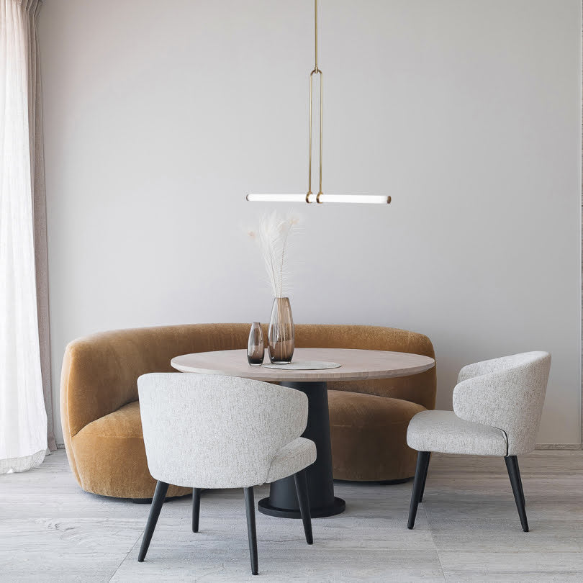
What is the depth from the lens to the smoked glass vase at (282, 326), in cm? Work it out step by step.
Edges: (280, 297), (280, 363)
True size parallel to the image plane ~ 29.1 cm
Size in the image = 363 - 297 = 66 px
Focal length ~ 700 px
Depth = focal length * true size / size in the image = 700 * 29.1 / 66 = 308.6 cm
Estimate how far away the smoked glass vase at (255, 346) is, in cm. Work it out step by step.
Edges: (255, 321), (255, 365)
True size parallel to the image plane ~ 18.5 cm
Size in the image = 365 - 321 = 44 px
Depth = focal length * true size / size in the image = 700 * 18.5 / 44 = 294.3 cm
